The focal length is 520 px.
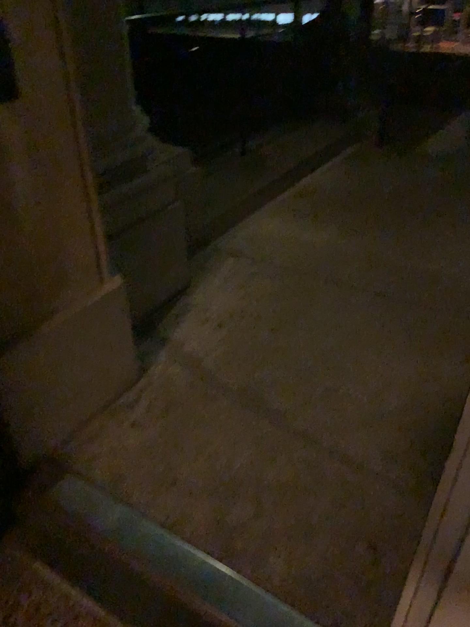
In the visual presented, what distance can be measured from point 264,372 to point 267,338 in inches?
9.3

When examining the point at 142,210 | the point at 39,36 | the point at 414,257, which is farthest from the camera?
the point at 414,257

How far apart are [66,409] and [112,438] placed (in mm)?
199

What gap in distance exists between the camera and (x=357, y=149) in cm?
476

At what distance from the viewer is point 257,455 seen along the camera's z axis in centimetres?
181

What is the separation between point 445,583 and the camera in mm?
691

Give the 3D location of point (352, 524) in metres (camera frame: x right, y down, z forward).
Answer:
(0.36, 0.66, 1.57)

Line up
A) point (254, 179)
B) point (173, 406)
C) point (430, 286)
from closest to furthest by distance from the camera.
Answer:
point (173, 406) < point (430, 286) < point (254, 179)

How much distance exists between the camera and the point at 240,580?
1403 millimetres

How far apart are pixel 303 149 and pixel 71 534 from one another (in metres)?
3.62

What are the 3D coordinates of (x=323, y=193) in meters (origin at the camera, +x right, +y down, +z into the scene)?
(0.66, -0.84, 3.88)

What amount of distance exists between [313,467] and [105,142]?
1.48 meters

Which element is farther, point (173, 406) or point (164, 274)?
point (164, 274)

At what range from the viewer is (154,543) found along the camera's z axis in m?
1.50

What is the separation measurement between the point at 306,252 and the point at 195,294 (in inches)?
30.2

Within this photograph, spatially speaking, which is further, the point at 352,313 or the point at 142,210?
the point at 352,313

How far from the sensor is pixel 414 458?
1778mm

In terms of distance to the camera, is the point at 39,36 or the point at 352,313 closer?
the point at 39,36

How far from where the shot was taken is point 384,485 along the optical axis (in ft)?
5.54

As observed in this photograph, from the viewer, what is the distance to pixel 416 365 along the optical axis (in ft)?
7.25

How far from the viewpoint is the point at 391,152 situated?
15.5 feet

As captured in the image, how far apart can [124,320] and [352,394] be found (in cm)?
94

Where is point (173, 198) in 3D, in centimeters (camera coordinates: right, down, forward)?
(-30, -54, 259)
